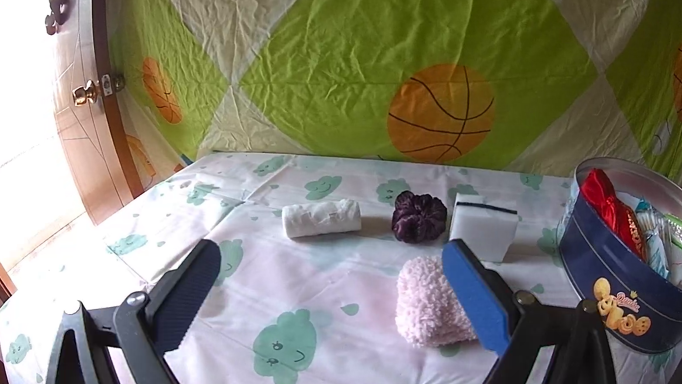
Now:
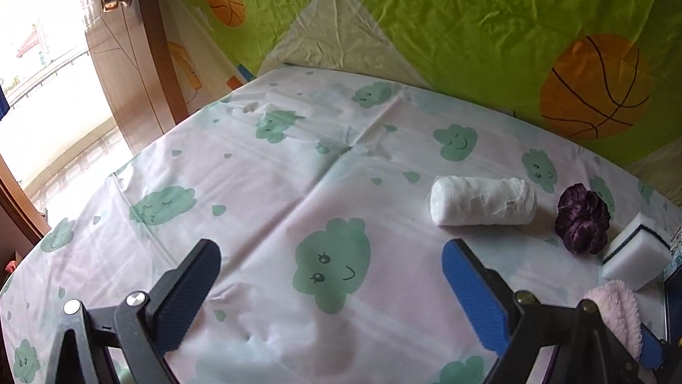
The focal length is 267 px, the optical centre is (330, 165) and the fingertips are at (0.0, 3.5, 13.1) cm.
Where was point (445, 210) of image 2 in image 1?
[285, 225]
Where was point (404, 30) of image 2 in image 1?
[280, 115]
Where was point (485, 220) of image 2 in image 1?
[318, 228]
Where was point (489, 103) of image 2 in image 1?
[356, 154]
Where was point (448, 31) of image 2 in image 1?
[307, 109]
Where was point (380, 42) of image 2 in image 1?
[268, 126]
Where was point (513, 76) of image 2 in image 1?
[362, 128]
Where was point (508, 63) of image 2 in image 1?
[354, 120]
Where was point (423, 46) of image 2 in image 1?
[295, 124]
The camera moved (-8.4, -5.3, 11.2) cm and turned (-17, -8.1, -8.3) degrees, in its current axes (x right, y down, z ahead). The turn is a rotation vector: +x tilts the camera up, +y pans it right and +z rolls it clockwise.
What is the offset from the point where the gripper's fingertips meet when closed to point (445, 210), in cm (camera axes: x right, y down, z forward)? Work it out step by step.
Match in image 1: (285, 225)
Lens distortion: too large to triangulate
Depth by eye ≈ 15.8 cm
Right of the camera ≈ 7.4 cm
Down from the camera ≈ 2.9 cm
From the fingertips = (right, down, depth) − fingertips = (7.4, 2.9, 15.8) − (0.0, 3.5, 13.1) = (7.4, -0.6, 2.7) cm
Between the fingers? no
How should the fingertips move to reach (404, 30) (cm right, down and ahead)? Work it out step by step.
Match in image 1: (280, 115)
Lens distortion: too large to triangulate
Depth by eye ≈ 26.0 cm
Right of the camera ≈ 8.3 cm
Down from the camera ≈ -14.9 cm
From the fingertips = (right, down, depth) − fingertips = (8.3, -14.9, 26.0) − (0.0, 3.5, 13.1) = (8.3, -18.4, 12.9) cm
Between the fingers? no
